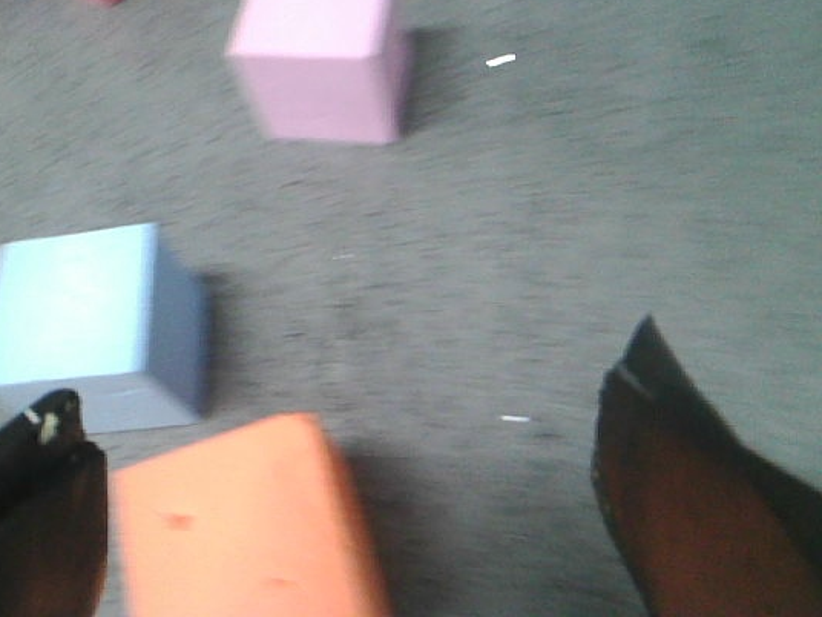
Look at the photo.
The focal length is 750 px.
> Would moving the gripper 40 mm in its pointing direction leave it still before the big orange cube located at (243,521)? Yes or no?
Yes
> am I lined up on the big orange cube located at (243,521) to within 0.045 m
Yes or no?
No
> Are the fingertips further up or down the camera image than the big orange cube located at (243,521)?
Up
